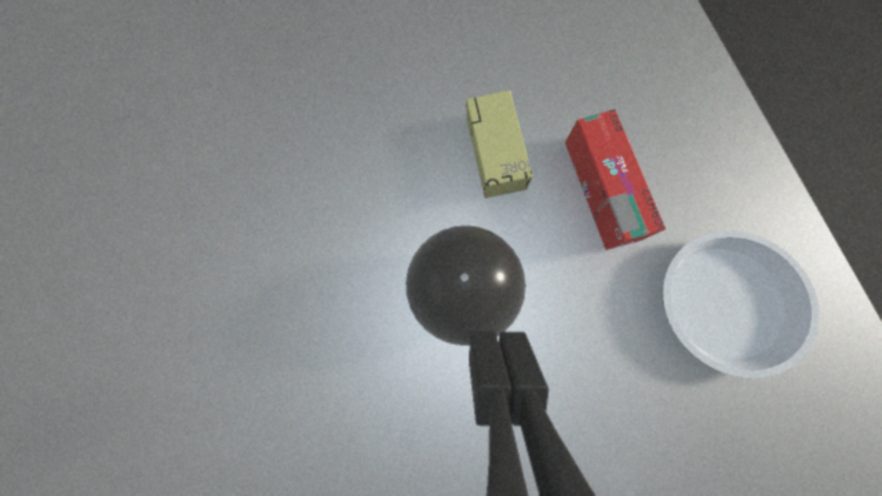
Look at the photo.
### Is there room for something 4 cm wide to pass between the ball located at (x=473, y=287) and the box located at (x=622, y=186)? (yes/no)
yes

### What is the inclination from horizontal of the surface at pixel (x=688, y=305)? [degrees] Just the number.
0

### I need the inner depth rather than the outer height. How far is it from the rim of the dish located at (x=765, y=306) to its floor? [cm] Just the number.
1

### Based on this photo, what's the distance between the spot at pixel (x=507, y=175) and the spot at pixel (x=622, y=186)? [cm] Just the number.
7

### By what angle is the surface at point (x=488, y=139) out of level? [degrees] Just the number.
0

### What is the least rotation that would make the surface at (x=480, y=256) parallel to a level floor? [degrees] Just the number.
23

